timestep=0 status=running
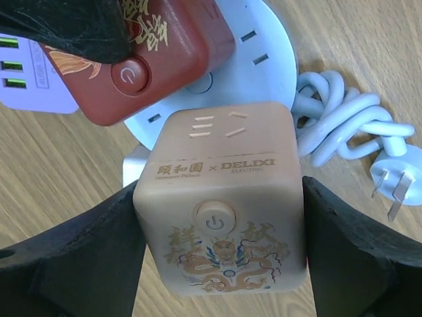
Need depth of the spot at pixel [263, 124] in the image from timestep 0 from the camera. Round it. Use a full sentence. The spot at pixel [263, 124] in the image from timestep 0 sits 0.14 m from the camera.
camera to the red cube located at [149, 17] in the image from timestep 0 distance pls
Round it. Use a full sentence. From the lens, the red cube located at [149, 17] in the image from timestep 0 is about 0.12 m away.
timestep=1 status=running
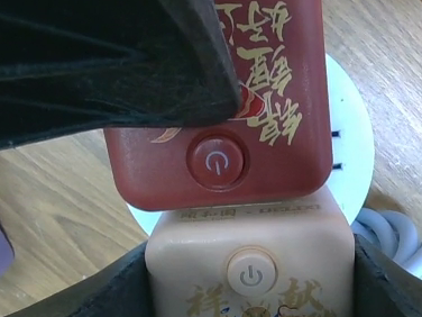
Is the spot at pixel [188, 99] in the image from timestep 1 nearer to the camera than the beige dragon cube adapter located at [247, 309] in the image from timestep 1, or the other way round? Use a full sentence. For the beige dragon cube adapter located at [247, 309] in the image from timestep 1 versus the spot at pixel [188, 99] in the image from timestep 1, closer to the camera is the spot at pixel [188, 99] in the image from timestep 1.
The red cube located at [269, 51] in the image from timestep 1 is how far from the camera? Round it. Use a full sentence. From the lens, the red cube located at [269, 51] in the image from timestep 1 is about 0.10 m away.
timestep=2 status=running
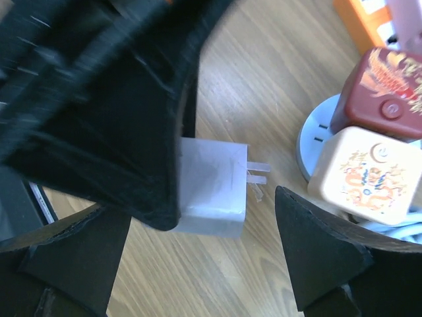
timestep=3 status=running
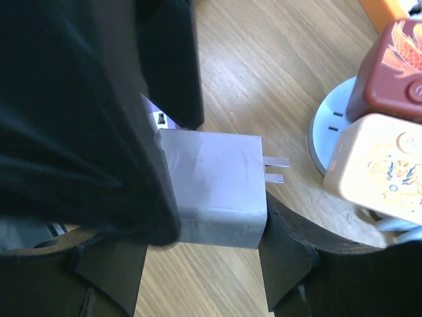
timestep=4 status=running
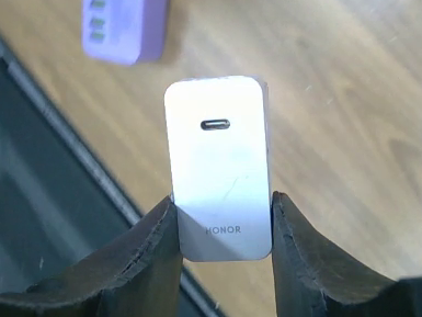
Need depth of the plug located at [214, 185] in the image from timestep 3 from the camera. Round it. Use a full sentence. From where the picture was taken, the plug located at [214, 185] in the image from timestep 3 is about 0.11 m away.
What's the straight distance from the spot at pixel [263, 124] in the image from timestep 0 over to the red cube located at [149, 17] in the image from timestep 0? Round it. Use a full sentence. The straight-line distance between the spot at pixel [263, 124] in the image from timestep 0 and the red cube located at [149, 17] in the image from timestep 0 is 0.06 m.
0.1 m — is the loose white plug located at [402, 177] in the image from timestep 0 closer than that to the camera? No
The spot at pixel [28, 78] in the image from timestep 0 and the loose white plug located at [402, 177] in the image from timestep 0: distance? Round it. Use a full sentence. Measured in 3D, the distance from the spot at pixel [28, 78] in the image from timestep 0 to the loose white plug located at [402, 177] in the image from timestep 0 is 0.21 m.
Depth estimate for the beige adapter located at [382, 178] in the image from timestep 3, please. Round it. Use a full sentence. The beige adapter located at [382, 178] in the image from timestep 3 has a depth from the camera of 0.15 m.
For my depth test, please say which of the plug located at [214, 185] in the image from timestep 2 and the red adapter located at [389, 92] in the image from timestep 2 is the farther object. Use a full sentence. Between the plug located at [214, 185] in the image from timestep 2 and the red adapter located at [389, 92] in the image from timestep 2, the object deeper in the scene is the red adapter.
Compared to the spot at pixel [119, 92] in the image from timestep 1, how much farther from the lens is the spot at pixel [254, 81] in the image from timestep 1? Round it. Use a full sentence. The camera's distance to the spot at pixel [254, 81] in the image from timestep 1 is greater than its distance to the spot at pixel [119, 92] in the image from timestep 1 by 0.03 m.
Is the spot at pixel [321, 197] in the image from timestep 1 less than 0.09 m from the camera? No
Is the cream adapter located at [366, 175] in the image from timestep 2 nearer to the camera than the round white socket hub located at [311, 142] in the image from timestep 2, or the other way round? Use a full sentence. In the depth comparison of the round white socket hub located at [311, 142] in the image from timestep 2 and the cream adapter located at [366, 175] in the image from timestep 2, the closer one is the cream adapter.
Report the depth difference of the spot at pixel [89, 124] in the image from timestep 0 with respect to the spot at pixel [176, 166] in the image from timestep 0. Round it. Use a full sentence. From the camera, the spot at pixel [89, 124] in the image from timestep 0 is more distant than the spot at pixel [176, 166] in the image from timestep 0 by 0.11 m.
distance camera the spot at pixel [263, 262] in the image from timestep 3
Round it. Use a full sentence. The range from the camera to the spot at pixel [263, 262] in the image from timestep 3 is 0.12 m.
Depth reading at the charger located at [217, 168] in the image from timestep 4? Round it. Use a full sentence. Measured from the camera, the charger located at [217, 168] in the image from timestep 4 is 0.13 m away.
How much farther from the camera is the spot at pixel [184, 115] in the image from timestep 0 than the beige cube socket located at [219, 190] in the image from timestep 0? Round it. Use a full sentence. Depth-wise, the spot at pixel [184, 115] in the image from timestep 0 exceeds the beige cube socket located at [219, 190] in the image from timestep 0 by 0.04 m.
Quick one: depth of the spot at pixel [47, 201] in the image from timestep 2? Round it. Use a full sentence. From where the picture was taken, the spot at pixel [47, 201] in the image from timestep 2 is about 0.33 m away.
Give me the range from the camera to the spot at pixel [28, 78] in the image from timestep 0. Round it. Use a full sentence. In camera coordinates, the spot at pixel [28, 78] in the image from timestep 0 has a depth of 0.20 m.
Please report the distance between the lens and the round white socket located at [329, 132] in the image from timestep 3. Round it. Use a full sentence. Looking through the camera, the round white socket located at [329, 132] in the image from timestep 3 is about 0.22 m away.
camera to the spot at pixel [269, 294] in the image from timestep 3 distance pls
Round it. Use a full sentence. Along the camera's viewing axis, the spot at pixel [269, 294] in the image from timestep 3 is 0.11 m out.
